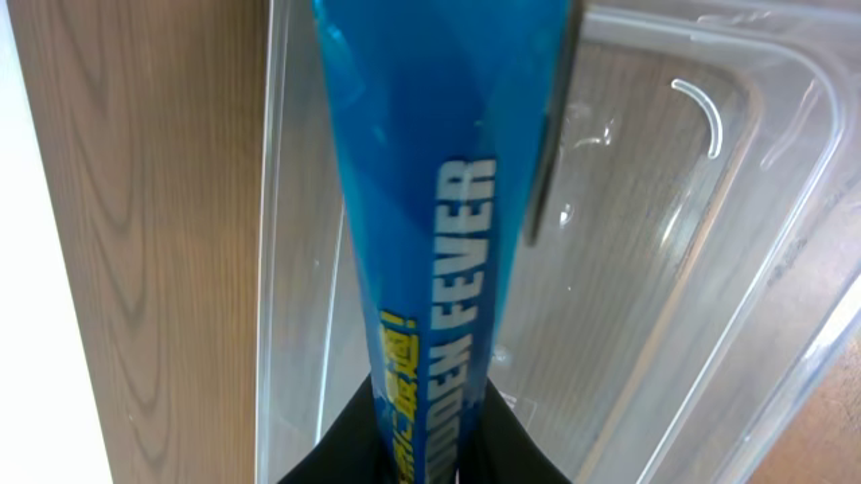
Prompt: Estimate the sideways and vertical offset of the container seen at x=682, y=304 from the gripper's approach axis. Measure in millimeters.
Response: Right 104 millimeters / down 26 millimeters.

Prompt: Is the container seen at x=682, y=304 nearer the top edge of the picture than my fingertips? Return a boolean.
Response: True.

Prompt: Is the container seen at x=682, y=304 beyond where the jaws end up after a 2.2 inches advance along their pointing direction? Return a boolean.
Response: True

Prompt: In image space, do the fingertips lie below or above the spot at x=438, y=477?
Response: Above.

